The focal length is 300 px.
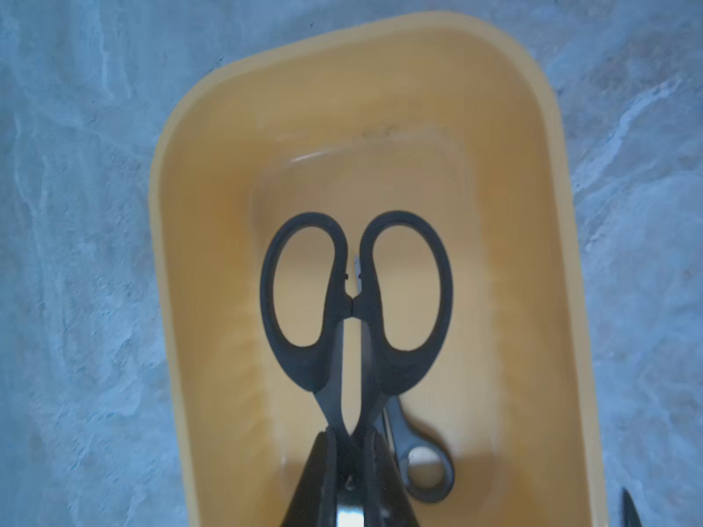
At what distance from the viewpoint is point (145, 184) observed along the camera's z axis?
0.20m

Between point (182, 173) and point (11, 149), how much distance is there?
0.628 feet

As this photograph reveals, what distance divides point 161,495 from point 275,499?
91 mm

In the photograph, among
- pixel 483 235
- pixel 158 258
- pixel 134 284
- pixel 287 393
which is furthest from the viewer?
pixel 134 284

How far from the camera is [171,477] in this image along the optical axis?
19.9cm

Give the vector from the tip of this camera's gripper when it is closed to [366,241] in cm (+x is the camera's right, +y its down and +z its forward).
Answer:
(0.4, -6.1, 1.1)

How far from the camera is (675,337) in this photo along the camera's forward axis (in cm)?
14.7

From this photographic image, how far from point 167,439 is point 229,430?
3.26 inches

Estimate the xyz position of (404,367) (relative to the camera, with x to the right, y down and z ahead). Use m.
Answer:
(0.016, 0.029, 0.087)

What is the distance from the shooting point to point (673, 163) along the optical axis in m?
0.15

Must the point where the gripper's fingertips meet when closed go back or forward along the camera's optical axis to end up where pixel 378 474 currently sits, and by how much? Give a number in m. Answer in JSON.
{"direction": "back", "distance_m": 0.023}

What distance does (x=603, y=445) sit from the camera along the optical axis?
15.3 centimetres

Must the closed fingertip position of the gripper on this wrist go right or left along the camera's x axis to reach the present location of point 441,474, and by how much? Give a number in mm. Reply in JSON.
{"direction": "right", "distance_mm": 50}

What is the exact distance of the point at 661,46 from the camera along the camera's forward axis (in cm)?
14.8

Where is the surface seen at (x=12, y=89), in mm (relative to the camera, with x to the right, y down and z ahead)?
(-242, -117, 219)

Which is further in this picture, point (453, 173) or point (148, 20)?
point (148, 20)

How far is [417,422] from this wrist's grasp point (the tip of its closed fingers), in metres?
0.09

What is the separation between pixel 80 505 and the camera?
0.21m

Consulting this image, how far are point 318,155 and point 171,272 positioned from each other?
99mm

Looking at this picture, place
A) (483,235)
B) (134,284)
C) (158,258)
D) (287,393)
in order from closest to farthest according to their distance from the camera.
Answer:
(158,258), (483,235), (287,393), (134,284)

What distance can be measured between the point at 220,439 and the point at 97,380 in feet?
0.43

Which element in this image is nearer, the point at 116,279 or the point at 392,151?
the point at 392,151

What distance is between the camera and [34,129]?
0.22m

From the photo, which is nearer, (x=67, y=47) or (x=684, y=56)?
(x=684, y=56)

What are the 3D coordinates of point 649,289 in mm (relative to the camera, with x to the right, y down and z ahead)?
(154, 12, 149)

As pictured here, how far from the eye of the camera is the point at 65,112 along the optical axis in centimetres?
21.2

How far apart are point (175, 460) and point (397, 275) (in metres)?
0.19
